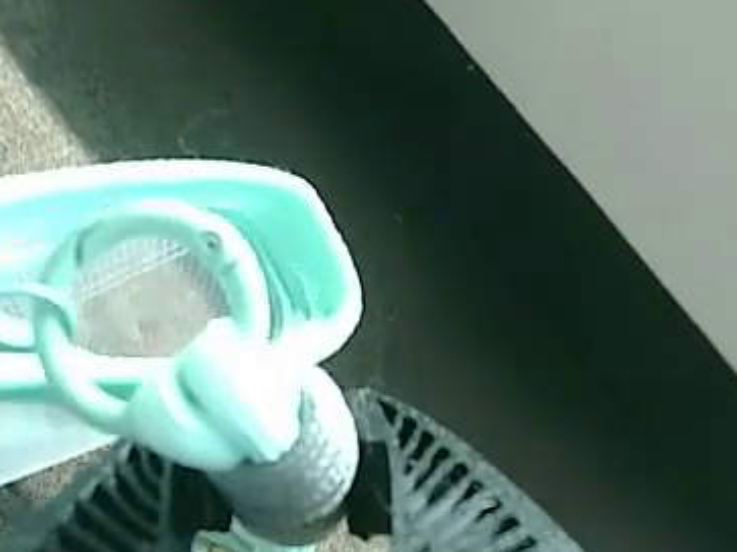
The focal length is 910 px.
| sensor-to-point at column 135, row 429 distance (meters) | 0.109 |
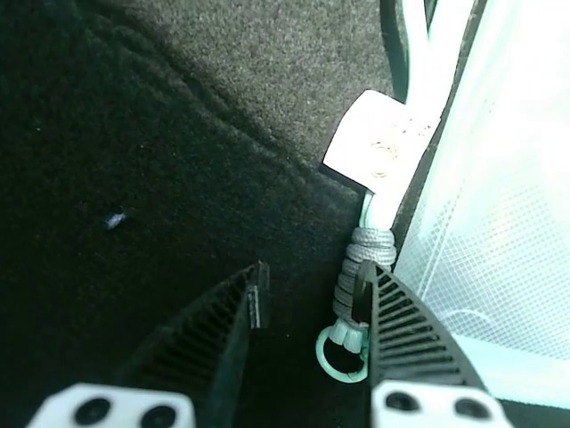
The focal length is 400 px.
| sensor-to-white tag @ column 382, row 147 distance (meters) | 0.142 |
